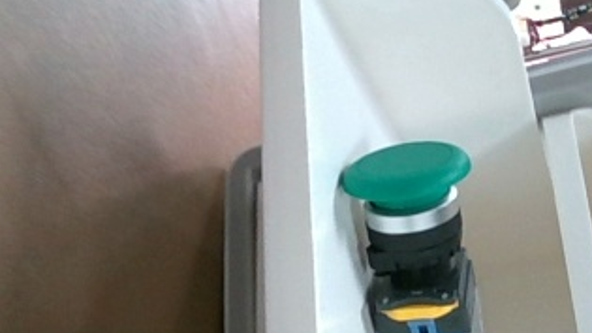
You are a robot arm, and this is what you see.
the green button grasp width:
37 mm
